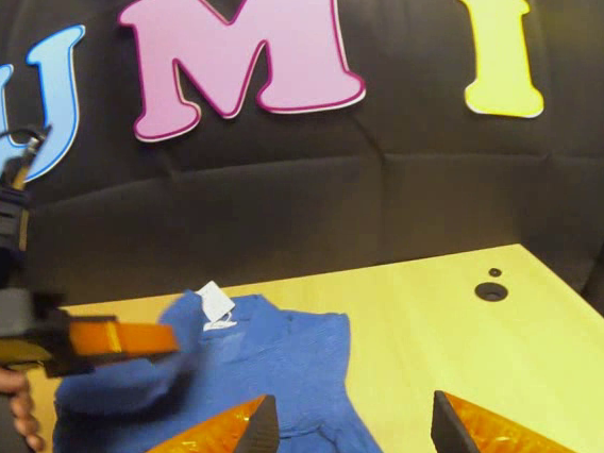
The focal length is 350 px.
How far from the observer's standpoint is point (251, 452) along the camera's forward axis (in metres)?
0.093

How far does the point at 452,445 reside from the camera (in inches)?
3.60

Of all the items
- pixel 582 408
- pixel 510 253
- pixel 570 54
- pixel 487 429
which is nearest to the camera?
pixel 487 429

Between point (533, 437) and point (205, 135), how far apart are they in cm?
53.7

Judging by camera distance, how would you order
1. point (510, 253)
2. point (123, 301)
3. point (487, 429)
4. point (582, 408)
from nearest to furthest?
point (487, 429)
point (582, 408)
point (510, 253)
point (123, 301)

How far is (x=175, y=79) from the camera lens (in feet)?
1.475

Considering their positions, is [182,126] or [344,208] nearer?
[182,126]

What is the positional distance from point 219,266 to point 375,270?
294 mm

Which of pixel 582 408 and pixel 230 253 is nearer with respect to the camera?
pixel 582 408

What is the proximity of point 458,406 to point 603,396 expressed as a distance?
326mm

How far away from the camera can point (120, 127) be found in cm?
48.1

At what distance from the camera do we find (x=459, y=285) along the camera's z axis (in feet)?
1.694

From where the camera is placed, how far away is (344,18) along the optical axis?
0.402 metres

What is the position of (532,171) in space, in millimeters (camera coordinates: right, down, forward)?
(412, -129, 513)

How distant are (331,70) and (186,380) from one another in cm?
52.1

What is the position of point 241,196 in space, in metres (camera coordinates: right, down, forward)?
(-0.099, -0.057, 0.550)

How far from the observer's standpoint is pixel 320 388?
1.125ft

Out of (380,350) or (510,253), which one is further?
(510,253)

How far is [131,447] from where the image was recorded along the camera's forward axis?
279 millimetres

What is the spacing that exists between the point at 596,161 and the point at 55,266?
1.168 meters

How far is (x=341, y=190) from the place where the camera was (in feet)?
1.794

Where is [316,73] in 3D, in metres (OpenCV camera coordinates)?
(0.013, -0.250, 0.445)

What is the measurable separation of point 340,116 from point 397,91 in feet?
0.309
